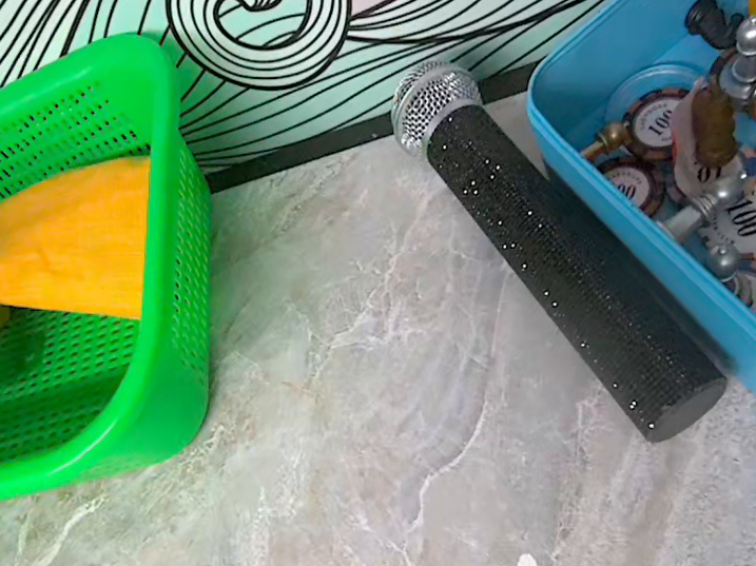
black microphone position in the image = (570, 268)
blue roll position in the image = Not in view.
